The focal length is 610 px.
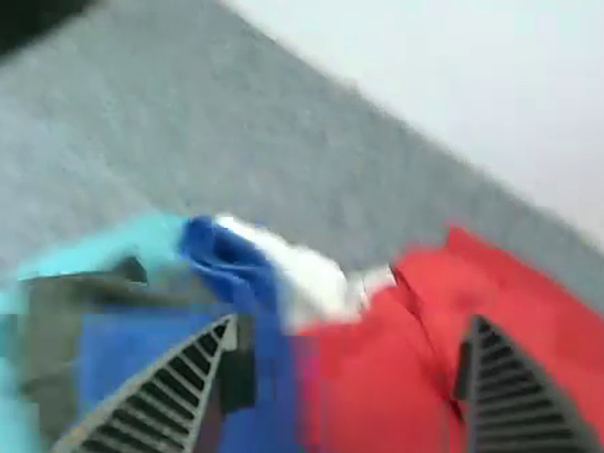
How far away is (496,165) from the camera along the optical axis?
444 millimetres

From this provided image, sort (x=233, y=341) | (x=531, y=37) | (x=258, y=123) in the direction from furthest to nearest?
1. (x=258, y=123)
2. (x=531, y=37)
3. (x=233, y=341)

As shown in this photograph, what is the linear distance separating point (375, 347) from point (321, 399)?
4.4 cm

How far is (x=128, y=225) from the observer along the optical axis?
370mm

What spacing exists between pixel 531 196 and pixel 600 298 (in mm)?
84

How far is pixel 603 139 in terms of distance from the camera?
38.6 centimetres

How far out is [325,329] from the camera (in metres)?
0.352

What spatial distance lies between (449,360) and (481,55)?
0.194 meters

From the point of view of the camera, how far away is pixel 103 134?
0.403 meters

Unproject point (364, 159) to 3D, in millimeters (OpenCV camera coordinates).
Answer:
(44, -47, 429)

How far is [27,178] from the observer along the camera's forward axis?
1.242 ft

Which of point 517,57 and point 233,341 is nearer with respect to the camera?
point 233,341

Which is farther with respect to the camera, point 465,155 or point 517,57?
point 465,155

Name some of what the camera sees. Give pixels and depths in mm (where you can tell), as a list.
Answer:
- white shirt [305, 282]: 373 mm
- light blue shirt [2, 336]
- dark blue shirt [258, 444]
- red shirt [554, 332]: 375 mm

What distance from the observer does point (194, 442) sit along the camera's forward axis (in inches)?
3.72

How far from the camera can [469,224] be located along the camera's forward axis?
41.7 centimetres

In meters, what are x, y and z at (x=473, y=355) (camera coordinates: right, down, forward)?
(0.032, 0.024, 0.115)

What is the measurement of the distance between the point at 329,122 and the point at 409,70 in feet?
0.218
